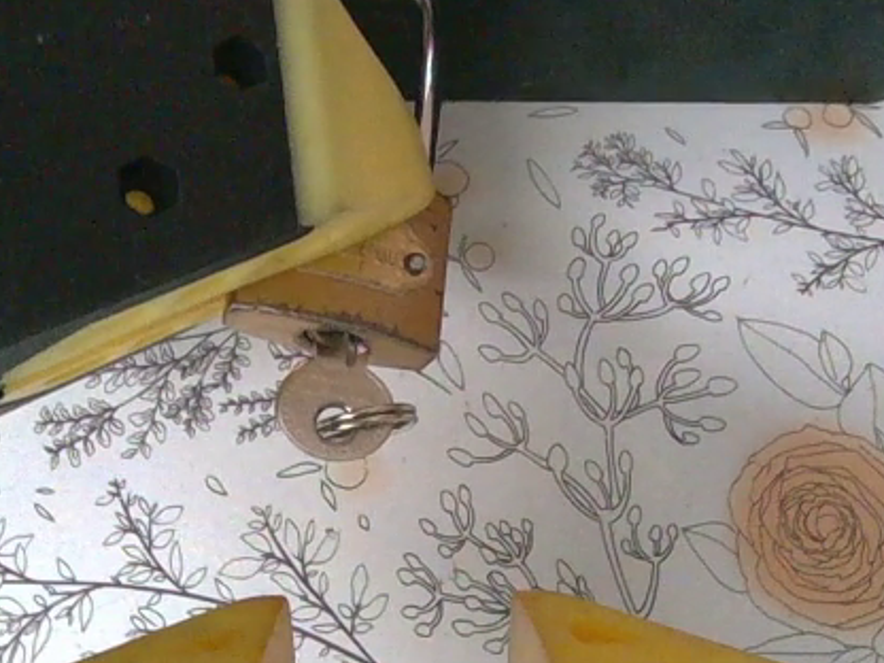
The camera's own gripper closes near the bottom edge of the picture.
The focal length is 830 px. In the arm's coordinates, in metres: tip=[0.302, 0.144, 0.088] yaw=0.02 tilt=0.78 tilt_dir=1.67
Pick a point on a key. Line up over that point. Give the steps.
Key: pixel (332, 409)
Spot straight below the gripper: (428, 627)
Error right in the image ≈ -0.009 m
Error up in the image ≈ 0.029 m
Image right, in the arm's axes = (cos(yaw), sin(yaw)) = (cos(0.02), sin(0.02)) = (1.000, 0.020)
Image up, in the arm's axes = (-sin(yaw), cos(yaw)) = (-0.020, 1.000)
Move = error right × image right + error up × image up = -0.009 × (1.000, 0.020) + 0.029 × (-0.020, 1.000) = (-0.010, 0.029) m
New position = tip + move = (0.302, 0.144) + (-0.010, 0.029) = (0.292, 0.173) m
Length of the move = √((-0.010)² + 0.029²) = 0.031 m
Lined up to begin with (within 0.02 m)? 0.031 ≥ 0.02, so no
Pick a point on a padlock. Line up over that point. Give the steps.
Padlock: pixel (353, 290)
Spot straight below the gripper: (428, 627)
Error right in the image ≈ -0.005 m
Error up in the image ≈ 0.044 m
Image right, in the arm's axes = (cos(yaw), sin(yaw)) = (cos(0.02), sin(0.02)) = (1.000, 0.020)
Image up, in the arm's axes = (-sin(yaw), cos(yaw)) = (-0.020, 1.000)
Move = error right × image right + error up × image up = -0.005 × (1.000, 0.020) + 0.044 × (-0.020, 1.000) = (-0.006, 0.044) m
New position = tip + move = (0.302, 0.144) + (-0.006, 0.044) = (0.296, 0.188) m
Length of the move = √((-0.006)² + 0.044²) = 0.044 m
Lined up to begin with (within 0.02 m)? 0.044 ≥ 0.02, so no
